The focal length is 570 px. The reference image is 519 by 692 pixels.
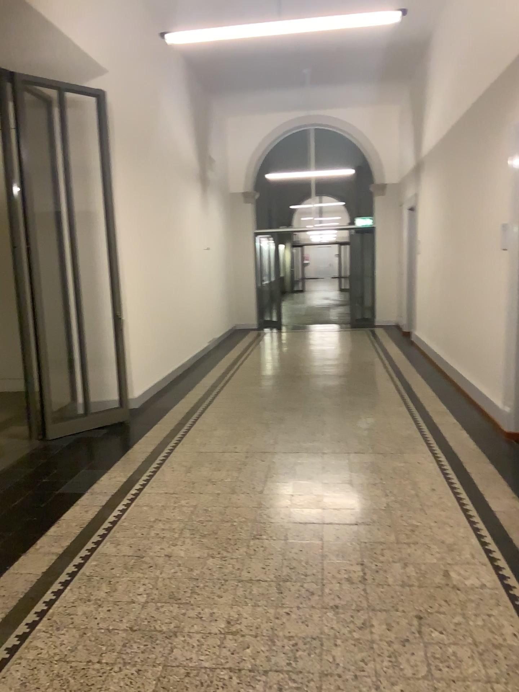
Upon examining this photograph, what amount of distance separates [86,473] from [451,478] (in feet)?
8.44

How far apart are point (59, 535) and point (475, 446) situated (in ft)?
10.0

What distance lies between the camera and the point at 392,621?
2.38 metres

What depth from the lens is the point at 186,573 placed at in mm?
2814

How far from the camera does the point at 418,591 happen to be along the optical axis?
259 centimetres

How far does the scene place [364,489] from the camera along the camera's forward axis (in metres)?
3.74

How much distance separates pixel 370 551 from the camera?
116 inches

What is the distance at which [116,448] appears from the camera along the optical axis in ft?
15.5

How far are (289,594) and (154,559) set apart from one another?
2.50 feet

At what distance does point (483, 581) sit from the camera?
2662mm

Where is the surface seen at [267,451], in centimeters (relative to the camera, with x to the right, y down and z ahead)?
(7, 89, 452)

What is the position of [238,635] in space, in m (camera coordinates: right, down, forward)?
(-0.08, 1.21, 2.34)

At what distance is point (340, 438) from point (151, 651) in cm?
277

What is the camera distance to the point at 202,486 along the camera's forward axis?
3867mm

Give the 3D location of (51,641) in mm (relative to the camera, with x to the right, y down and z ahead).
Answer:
(-851, 1243, 2359)

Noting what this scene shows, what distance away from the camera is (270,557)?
9.63ft
